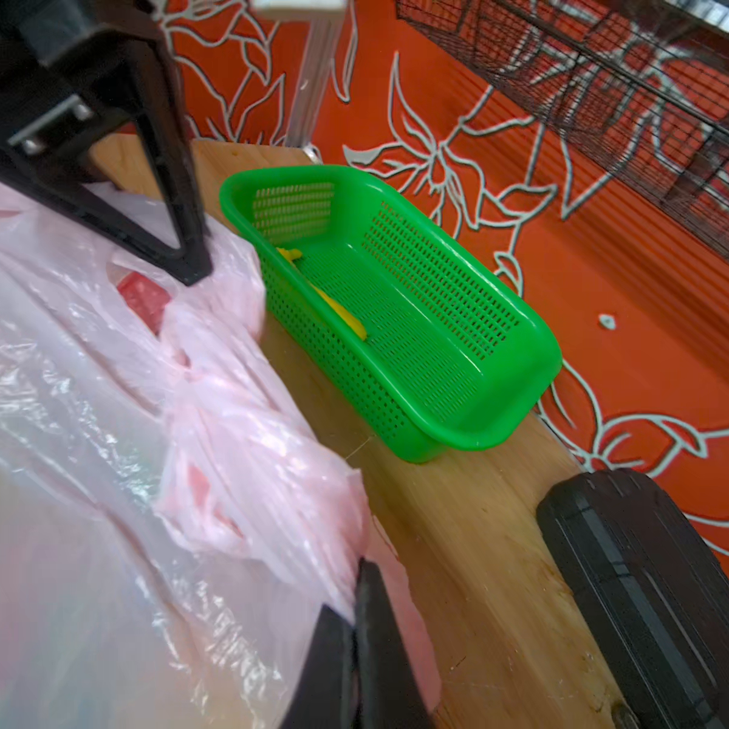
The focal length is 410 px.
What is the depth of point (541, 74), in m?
0.470
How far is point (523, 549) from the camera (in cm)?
39.7
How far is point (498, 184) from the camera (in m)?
0.546
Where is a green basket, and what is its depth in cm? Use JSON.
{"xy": [451, 370], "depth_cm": 51.7}
